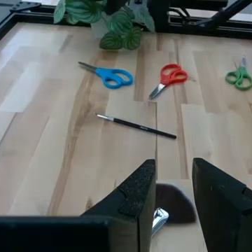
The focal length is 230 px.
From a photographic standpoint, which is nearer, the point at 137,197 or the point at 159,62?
the point at 137,197

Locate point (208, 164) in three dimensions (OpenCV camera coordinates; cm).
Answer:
(3.5, 1.7, 9.3)

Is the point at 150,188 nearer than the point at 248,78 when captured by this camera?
Yes

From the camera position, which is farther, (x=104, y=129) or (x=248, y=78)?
(x=248, y=78)

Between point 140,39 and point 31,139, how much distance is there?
1.039ft

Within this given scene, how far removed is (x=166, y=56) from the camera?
51.5 centimetres

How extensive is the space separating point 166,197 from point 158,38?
1.406 ft

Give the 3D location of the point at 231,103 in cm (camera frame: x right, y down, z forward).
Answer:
(19.8, -4.3, 40.5)

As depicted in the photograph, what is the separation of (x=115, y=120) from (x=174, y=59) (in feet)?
0.753

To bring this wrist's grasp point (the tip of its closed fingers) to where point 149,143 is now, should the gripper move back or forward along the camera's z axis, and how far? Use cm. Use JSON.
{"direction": "forward", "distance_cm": 23.7}

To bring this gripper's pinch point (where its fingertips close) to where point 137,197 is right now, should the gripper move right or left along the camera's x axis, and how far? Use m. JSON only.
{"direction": "left", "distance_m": 0.020}

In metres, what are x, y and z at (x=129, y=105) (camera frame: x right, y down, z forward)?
(0.006, -0.035, 0.402)

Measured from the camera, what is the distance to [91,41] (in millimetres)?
557

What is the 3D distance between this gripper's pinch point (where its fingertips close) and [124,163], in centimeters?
21.7

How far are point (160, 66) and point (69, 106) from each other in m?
0.212

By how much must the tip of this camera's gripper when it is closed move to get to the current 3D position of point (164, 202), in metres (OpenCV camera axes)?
(0.024, 0.075, 0.170)

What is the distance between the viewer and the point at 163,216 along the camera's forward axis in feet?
0.864

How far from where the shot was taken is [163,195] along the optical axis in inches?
11.15

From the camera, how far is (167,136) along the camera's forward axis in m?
0.353

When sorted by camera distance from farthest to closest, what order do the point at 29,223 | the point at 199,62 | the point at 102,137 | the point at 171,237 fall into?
the point at 199,62
the point at 102,137
the point at 171,237
the point at 29,223

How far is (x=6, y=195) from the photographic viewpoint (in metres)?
0.295

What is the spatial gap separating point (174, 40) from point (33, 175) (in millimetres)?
450

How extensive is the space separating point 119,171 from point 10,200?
0.444ft

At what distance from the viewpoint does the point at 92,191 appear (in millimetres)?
294

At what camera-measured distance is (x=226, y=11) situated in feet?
1.780

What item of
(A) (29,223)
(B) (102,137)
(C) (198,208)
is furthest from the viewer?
(B) (102,137)

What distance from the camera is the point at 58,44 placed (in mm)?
545
